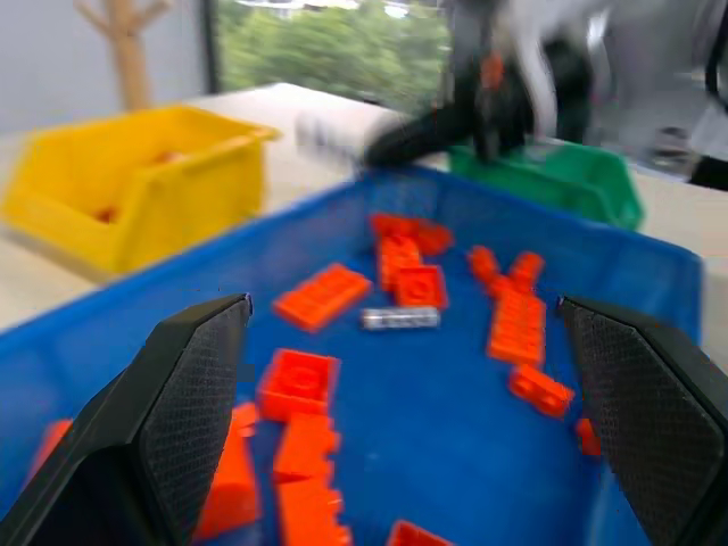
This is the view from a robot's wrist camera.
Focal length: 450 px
is the point at <408, 254> closer than 0.2 meters to the camera -> no
How much is the distance from the point at <290, 412> to the point at <75, 272>? A rough figure will do. -> 0.20 meters
Is it more than 0.2 meters from the camera to the point at <75, 272>? -> yes
Relative to the camera, is the point at <308, 437> nearer than the point at <532, 323>? -> yes
Quick one: the point at <290, 412> nearer the lens than the point at <520, 165>? -> yes
What distance is the point at <385, 520> from the camera at? A rough figure will do. -> 0.18 meters
